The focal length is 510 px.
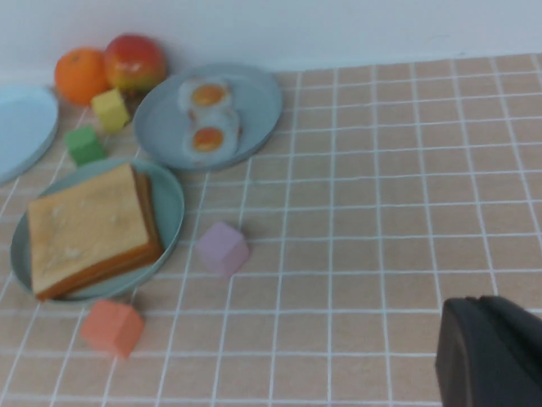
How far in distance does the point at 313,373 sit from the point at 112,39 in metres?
0.512

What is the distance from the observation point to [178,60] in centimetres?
70.7

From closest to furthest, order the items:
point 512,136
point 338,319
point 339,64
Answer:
point 338,319
point 512,136
point 339,64

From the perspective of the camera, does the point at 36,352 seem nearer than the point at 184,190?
Yes

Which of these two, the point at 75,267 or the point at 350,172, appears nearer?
the point at 75,267

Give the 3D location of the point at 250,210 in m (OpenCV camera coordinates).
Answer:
(-0.022, 0.007, 0.552)

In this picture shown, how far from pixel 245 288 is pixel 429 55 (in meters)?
0.393

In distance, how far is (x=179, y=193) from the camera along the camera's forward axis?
556mm

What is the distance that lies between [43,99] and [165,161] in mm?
247

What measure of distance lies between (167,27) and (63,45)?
15.5 cm

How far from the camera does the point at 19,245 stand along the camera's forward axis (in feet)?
1.807

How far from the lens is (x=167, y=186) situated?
0.576 metres

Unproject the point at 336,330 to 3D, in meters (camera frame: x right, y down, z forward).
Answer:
(0.057, 0.111, 0.445)

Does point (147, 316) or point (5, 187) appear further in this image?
point (5, 187)

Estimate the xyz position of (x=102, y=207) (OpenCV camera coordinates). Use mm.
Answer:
(-171, 4, 521)

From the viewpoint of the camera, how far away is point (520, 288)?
1.445 feet

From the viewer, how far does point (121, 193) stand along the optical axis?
0.527 metres

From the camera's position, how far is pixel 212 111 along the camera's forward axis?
25.34 inches

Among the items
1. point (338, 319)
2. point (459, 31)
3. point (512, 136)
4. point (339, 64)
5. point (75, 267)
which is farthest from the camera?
point (339, 64)

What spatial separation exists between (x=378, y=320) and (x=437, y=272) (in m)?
0.072

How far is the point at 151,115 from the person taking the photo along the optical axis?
2.148 ft

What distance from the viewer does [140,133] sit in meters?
0.628

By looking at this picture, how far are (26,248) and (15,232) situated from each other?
0.075 ft
